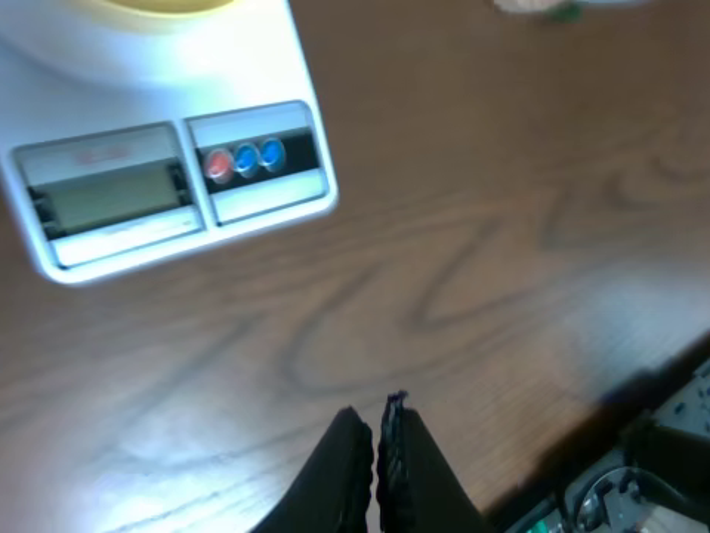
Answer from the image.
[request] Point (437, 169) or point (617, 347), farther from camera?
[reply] point (617, 347)
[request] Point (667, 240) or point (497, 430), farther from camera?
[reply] point (667, 240)
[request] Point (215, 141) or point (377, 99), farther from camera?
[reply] point (377, 99)
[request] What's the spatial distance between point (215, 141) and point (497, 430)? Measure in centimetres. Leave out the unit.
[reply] 27.8
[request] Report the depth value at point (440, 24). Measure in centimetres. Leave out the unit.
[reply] 33.7
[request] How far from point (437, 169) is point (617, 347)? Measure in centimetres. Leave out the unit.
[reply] 24.1
